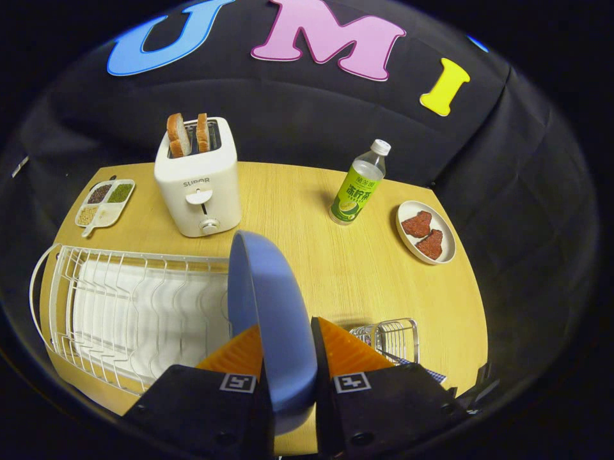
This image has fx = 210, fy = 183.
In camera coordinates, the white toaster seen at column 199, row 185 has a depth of 23.6 cm.
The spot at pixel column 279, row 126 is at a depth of 47.5 cm.
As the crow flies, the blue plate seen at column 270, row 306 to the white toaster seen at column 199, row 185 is 21.4 cm.
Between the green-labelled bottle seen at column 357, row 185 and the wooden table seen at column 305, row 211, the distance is 13.2 cm.
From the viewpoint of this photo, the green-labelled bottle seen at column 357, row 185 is 34.2 cm away.
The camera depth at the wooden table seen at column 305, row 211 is 43.0 cm.
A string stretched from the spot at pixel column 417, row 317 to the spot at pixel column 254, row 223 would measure 37.9 cm.
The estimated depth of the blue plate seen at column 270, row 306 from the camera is 9.5 cm.
